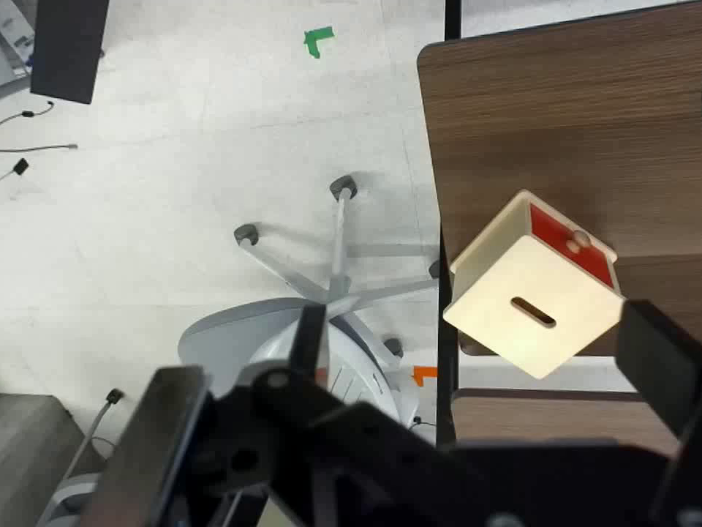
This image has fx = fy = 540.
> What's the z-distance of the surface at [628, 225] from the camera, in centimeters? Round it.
64 centimeters
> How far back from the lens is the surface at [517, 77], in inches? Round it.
23 inches
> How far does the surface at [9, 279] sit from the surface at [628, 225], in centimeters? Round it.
243 centimeters
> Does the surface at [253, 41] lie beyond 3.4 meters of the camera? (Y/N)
N
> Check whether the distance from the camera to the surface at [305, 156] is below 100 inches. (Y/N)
Y
